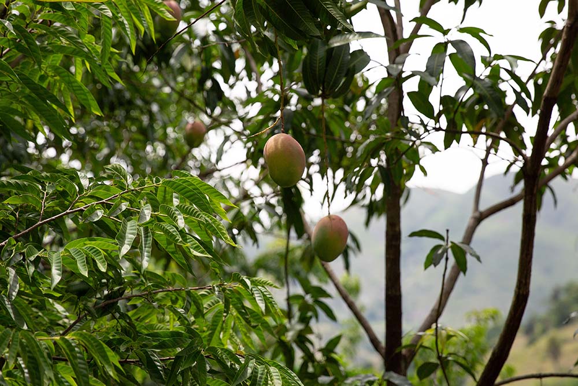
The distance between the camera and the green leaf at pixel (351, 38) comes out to one hundred sixty-four centimetres.
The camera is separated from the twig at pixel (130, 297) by one hundred fifty-five centimetres.
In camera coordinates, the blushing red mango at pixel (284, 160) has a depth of one hundred fifty-eight centimetres.
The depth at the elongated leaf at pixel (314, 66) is one hundred seventy-five centimetres.
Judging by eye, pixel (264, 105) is two hundred fifteen centimetres from the camera.
